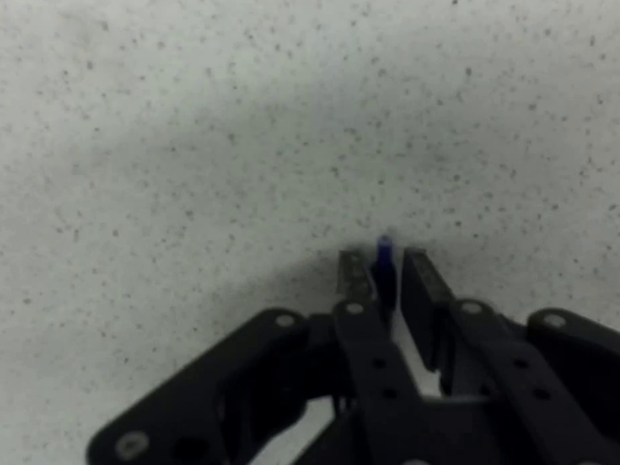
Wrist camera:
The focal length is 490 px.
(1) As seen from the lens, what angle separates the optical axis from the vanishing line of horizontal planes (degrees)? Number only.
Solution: 66
